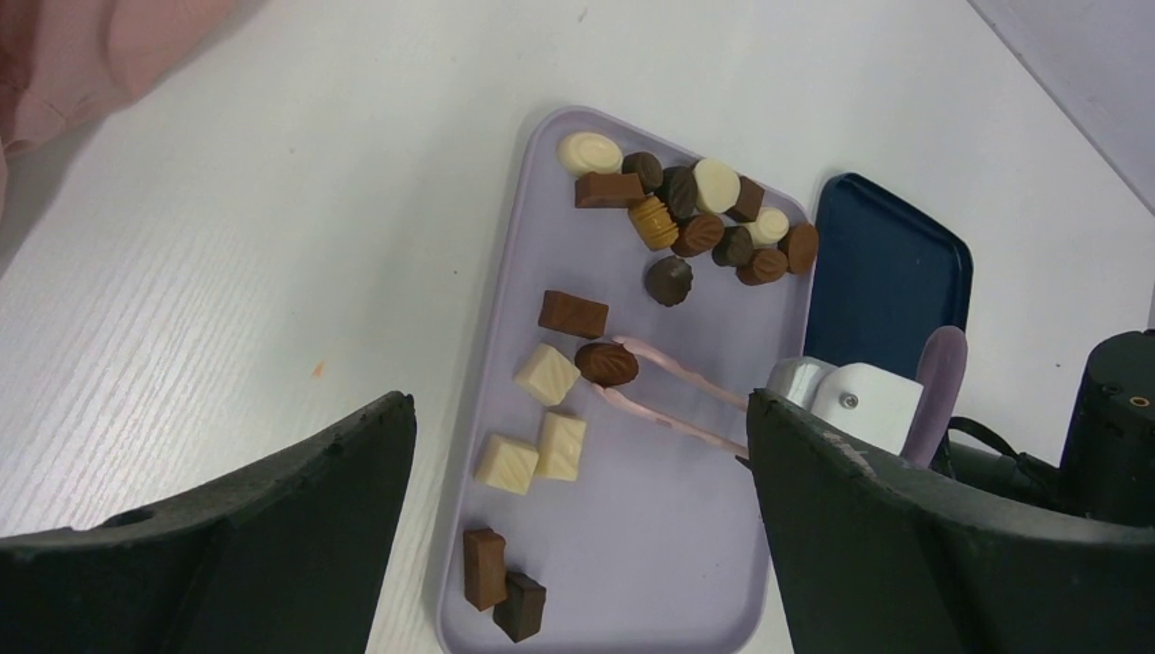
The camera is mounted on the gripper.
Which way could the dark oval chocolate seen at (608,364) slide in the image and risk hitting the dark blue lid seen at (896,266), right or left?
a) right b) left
a
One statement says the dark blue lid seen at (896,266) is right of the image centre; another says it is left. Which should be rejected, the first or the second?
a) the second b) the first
a
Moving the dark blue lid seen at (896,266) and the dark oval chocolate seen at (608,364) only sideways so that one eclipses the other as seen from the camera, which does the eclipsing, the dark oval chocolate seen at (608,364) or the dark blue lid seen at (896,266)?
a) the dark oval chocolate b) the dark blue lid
a
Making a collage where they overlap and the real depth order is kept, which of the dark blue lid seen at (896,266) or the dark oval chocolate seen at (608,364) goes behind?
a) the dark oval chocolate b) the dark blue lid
b
